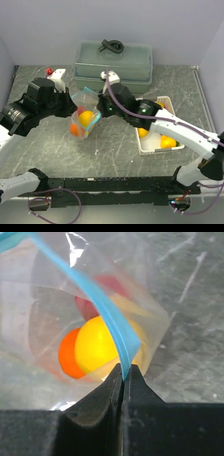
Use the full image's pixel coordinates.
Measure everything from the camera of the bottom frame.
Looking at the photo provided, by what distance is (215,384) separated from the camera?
1.198ft

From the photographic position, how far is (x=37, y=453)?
0.03 meters

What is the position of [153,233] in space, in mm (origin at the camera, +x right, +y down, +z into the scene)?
(75, -198, 431)

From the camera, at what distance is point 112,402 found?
0.287 ft

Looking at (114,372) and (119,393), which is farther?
(114,372)

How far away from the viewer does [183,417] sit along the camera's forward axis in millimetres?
33

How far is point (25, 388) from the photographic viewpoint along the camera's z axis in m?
0.48

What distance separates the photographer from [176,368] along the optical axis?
0.39 m

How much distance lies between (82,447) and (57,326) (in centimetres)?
42.2

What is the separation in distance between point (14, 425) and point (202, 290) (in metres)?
0.40

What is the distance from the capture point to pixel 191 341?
1.264ft

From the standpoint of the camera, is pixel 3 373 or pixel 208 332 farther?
pixel 3 373

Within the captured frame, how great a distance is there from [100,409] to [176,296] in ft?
1.17

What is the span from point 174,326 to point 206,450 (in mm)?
382

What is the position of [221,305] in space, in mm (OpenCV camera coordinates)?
(176, -63, 377)

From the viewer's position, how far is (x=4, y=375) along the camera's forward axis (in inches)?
19.53

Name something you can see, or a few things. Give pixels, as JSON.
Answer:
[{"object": "zipper", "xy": [80, 282]}]

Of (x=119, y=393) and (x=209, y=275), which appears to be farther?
(x=209, y=275)
